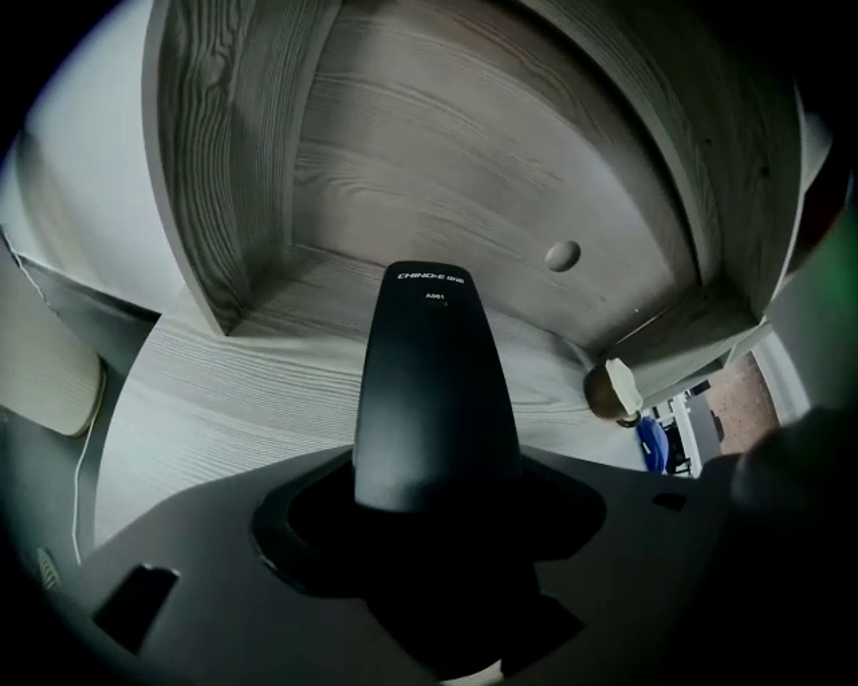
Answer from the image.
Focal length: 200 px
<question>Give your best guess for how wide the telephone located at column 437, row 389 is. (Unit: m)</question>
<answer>Approximately 0.074 m.</answer>
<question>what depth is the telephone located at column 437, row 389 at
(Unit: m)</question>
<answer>Approximately 0.096 m.</answer>
